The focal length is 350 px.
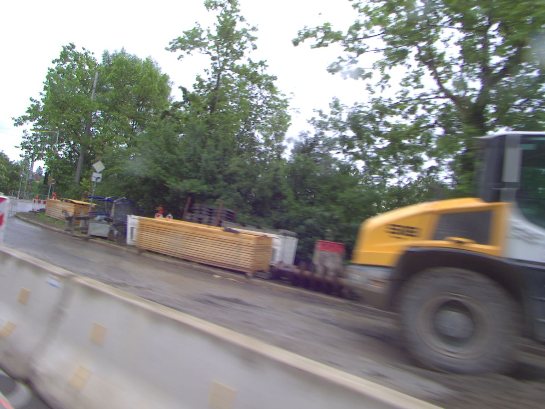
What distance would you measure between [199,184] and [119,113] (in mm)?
17843

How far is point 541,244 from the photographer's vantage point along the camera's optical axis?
14.0 feet

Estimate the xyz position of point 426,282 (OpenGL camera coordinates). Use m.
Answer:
(1.90, -0.93, -4.43)

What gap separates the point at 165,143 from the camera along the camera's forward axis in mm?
13134

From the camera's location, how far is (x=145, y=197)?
675 inches

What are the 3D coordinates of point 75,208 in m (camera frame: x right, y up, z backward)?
(-9.83, -0.17, -16.96)

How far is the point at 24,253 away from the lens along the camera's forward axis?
820 cm

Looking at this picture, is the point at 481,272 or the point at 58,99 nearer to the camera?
the point at 481,272

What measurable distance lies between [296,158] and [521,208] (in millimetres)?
10106

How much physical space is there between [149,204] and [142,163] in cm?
183

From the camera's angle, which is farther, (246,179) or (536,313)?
(246,179)

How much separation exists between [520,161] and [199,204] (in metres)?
10.2

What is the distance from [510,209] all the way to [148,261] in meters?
9.12

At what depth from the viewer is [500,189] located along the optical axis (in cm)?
457

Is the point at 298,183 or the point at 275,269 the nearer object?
the point at 275,269

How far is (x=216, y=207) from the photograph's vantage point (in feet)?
41.3

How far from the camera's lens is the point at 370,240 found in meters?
5.27

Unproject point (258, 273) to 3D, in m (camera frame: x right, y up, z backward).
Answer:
(-0.41, -1.84, -9.56)

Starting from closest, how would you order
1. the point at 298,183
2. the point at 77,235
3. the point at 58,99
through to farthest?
the point at 77,235, the point at 298,183, the point at 58,99

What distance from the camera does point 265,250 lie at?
9.93 m

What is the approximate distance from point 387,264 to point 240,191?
10.6 m

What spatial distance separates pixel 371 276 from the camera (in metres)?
4.86

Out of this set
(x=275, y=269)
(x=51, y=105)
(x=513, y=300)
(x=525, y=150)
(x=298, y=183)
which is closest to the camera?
(x=513, y=300)
